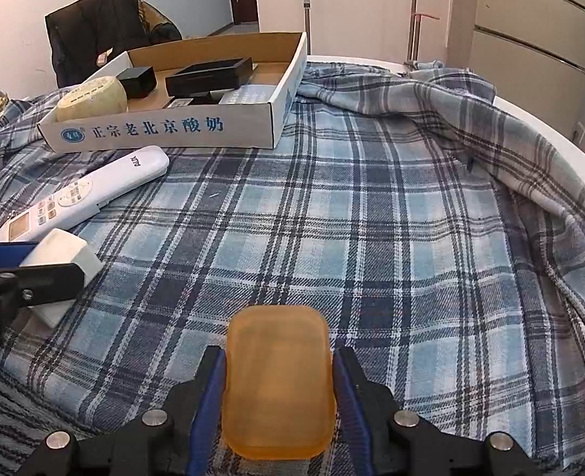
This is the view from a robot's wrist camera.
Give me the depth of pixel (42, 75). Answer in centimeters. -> 138.0cm
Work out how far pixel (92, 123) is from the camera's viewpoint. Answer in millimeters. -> 231mm
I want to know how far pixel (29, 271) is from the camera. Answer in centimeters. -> 11.3cm
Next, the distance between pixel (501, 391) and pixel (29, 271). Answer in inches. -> 8.5in
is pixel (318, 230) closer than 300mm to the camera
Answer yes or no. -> Yes
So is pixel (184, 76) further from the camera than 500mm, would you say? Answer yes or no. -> No
